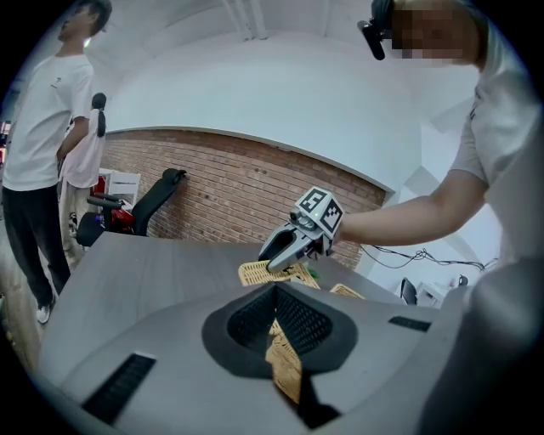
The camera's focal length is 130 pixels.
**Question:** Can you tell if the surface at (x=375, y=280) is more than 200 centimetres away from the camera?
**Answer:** no

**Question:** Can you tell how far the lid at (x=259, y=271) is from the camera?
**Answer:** The lid at (x=259, y=271) sits about 23.6 centimetres away.

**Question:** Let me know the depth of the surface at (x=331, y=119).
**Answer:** It's 79.0 centimetres away.

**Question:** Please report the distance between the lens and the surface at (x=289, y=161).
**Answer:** 100.3 centimetres.

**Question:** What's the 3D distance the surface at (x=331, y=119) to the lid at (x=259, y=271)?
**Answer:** Around 112.5 centimetres.

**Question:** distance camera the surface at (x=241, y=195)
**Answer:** About 108.2 centimetres.

